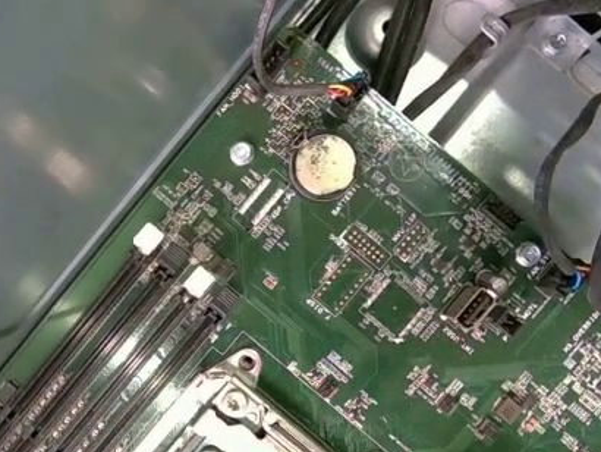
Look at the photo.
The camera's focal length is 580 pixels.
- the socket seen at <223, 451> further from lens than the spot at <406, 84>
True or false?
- False
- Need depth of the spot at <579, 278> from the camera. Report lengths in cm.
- 17.9 cm
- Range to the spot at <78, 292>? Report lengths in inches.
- 7.5 in
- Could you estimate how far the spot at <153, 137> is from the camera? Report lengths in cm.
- 16.9 cm
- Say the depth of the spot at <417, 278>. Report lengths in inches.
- 7.8 in
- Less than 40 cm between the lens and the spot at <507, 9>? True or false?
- True
